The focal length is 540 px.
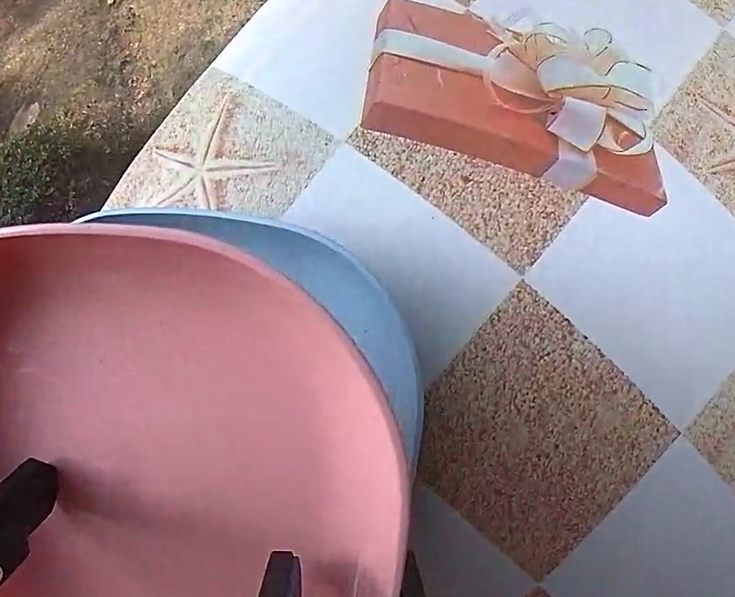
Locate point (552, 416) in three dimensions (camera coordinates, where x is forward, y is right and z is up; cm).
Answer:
(17.1, 6.3, -3.8)

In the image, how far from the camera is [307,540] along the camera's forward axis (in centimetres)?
11.3

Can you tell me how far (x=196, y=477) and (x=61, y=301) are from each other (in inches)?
2.17

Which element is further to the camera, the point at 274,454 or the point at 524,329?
the point at 524,329

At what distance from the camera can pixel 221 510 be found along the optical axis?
120mm

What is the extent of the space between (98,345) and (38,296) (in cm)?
2.0

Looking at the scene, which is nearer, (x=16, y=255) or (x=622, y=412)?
(x=16, y=255)

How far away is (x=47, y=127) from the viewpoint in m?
1.04

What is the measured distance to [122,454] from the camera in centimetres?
12.4

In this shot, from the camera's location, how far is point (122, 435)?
123 millimetres

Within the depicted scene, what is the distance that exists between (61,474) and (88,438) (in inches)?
0.71

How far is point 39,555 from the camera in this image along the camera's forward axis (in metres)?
0.13

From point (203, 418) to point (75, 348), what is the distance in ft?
0.13

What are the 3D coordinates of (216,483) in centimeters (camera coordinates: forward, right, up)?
(12.0, -3.6, -4.4)

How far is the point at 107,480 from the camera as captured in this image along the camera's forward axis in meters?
0.13

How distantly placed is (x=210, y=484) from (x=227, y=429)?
0.64 inches

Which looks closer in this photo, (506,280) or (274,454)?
(274,454)

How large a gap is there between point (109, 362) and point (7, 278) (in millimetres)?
34

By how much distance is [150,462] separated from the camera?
123 mm

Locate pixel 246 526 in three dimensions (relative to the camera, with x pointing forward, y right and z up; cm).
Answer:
(11.9, -2.9, -5.4)

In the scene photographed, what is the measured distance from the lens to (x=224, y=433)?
0.385 feet
